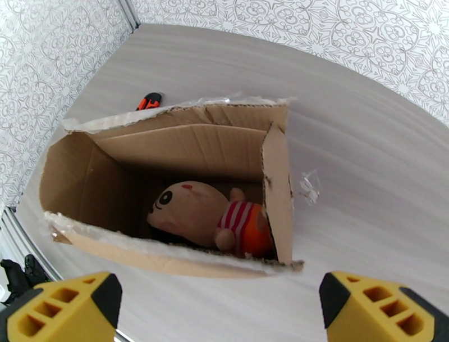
What's the distance from the claw tips to the plush doll @ (192, 211)?
=> The plush doll @ (192, 211) is 0.19 m away.
How far is the box @ (106, 171) beyond where the jaws currently end, along the gripper axis?
=> Roughly 0.20 m.
Does the box @ (106, 171) appear on the left or right relative to the tool tip?
=> Hmm, left.
